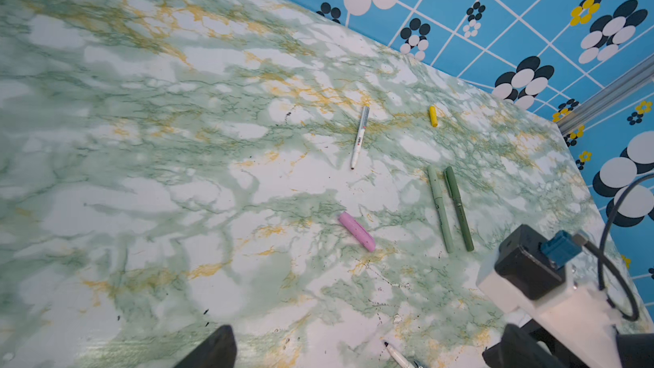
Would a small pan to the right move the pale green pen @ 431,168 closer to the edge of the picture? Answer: no
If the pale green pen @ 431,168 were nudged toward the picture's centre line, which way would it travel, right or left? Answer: left
